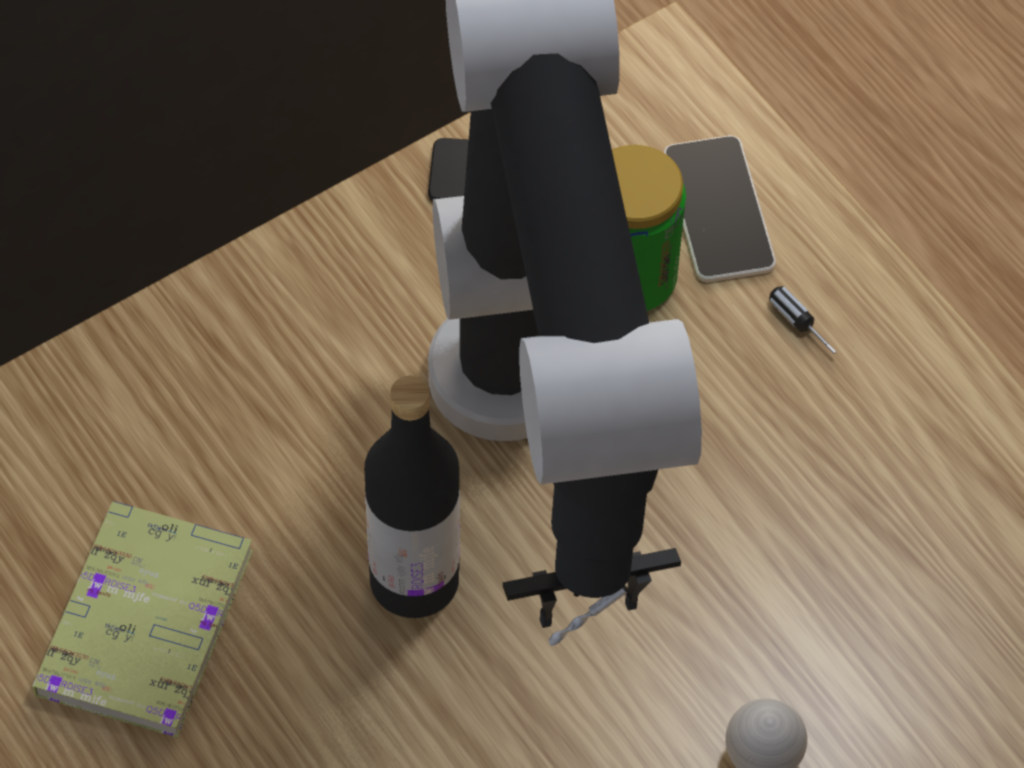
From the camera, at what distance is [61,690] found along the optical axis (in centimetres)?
260.8

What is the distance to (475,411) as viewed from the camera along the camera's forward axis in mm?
2737

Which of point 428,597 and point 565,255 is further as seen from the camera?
point 428,597

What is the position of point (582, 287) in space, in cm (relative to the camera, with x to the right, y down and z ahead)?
(4.8, -6.6, 215.7)

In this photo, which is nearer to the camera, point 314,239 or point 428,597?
point 428,597

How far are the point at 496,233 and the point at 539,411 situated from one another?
40.3 cm

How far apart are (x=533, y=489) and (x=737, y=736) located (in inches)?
12.23

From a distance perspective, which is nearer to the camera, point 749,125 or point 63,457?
point 63,457

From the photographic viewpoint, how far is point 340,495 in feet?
8.960

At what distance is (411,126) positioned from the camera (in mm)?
3370

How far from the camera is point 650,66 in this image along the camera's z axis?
298.1 centimetres

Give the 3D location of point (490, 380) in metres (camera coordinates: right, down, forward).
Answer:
(-0.019, -0.003, 2.728)

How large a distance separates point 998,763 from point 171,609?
69.7 centimetres

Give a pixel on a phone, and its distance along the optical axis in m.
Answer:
(721, 210), 2.885 m

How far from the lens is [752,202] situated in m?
2.890

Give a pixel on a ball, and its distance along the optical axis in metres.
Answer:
[766, 735], 2.545 metres

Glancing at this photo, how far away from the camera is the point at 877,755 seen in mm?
2609

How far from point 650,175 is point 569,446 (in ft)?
2.130

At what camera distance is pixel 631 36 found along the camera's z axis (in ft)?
9.839
